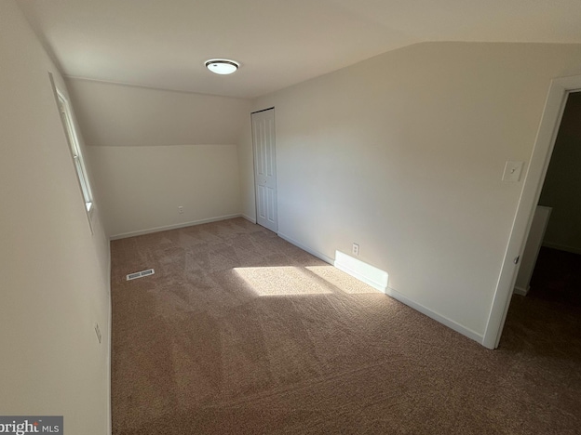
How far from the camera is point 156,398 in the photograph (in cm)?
155

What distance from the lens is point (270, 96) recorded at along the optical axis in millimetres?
3625

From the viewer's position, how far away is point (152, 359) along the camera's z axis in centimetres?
183

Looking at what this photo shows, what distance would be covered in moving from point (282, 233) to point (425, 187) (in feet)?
8.11

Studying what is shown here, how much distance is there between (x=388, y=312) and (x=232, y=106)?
3.78 m

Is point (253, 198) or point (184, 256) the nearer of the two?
point (184, 256)

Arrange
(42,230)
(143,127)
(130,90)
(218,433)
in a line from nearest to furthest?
(42,230) → (218,433) → (130,90) → (143,127)

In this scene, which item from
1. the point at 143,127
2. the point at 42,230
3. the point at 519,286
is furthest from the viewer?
the point at 143,127

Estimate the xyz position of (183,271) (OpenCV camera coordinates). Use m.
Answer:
(-1.37, 0.70, 3.08)

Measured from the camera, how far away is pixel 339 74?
8.50ft

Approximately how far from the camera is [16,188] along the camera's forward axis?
83 centimetres

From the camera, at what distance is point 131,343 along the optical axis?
197cm

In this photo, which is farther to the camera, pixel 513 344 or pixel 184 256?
pixel 184 256

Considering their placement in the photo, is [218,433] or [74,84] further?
[74,84]

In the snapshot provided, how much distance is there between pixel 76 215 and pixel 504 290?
10.3 ft

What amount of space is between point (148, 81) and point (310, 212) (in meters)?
2.57

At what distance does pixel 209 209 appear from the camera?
4.98m

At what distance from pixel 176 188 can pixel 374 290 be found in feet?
12.6

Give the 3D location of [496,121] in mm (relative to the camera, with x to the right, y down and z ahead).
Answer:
(1417, -663, 1657)

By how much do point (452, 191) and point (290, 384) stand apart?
1896 millimetres

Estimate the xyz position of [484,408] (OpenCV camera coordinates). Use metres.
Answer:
(1.18, 1.16, 1.47)

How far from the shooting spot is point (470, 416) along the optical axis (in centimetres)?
143

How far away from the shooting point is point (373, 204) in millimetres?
2540
